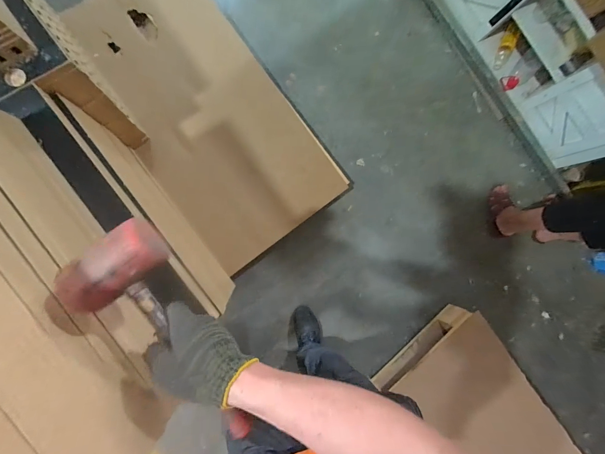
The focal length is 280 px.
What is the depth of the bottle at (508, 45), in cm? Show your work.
Opposite edges: (513, 21), (498, 69)
Actual size ≈ 22.7 cm
Apparent size = √((513 - 498)² + (69 - 21)²) = 50 px
Depth = focal length · actual size / apparent size = 280 · 22.7 / 50 = 127.1 cm
